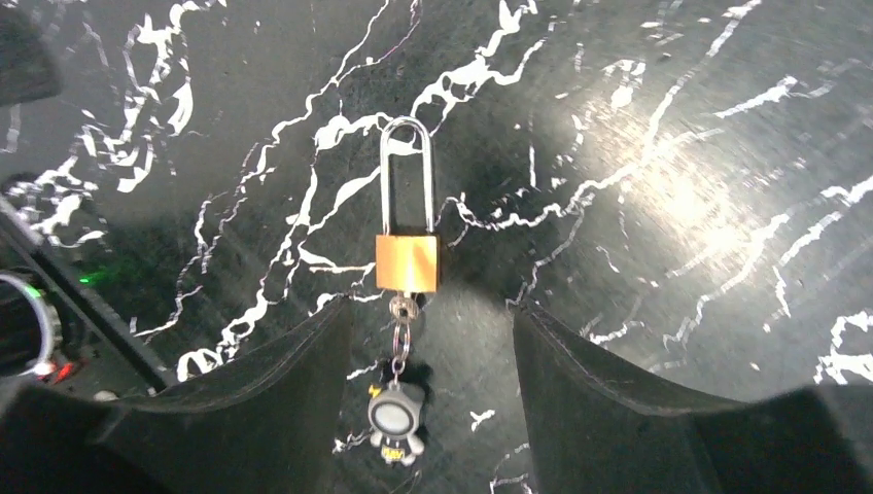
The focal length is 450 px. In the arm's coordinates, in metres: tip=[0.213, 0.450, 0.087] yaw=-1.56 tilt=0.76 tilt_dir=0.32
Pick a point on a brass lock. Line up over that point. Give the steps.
Brass lock: at (408, 252)
Spot straight below the gripper: (457, 266)
Error right in the image: about -0.020 m
Error up in the image: about 0.007 m
Image right, in the arm's axes = (cos(yaw), sin(yaw)) = (cos(-1.56), sin(-1.56)) = (0.011, -1.000)
Image up, in the arm's axes = (-sin(yaw), cos(yaw)) = (1.000, 0.011)
Move = error right * image right + error up * image up = -0.020 * (0.011, -1.000) + 0.007 * (1.000, 0.011) = (0.007, 0.020) m
New position = tip + move = (0.213, 0.450) + (0.007, 0.020) = (0.220, 0.470) m
Distance to move = sqrt(0.007^2 + 0.020^2) = 0.021 m
Lined up to begin with (within 0.02 m)? 0.021 >= 0.02, so no
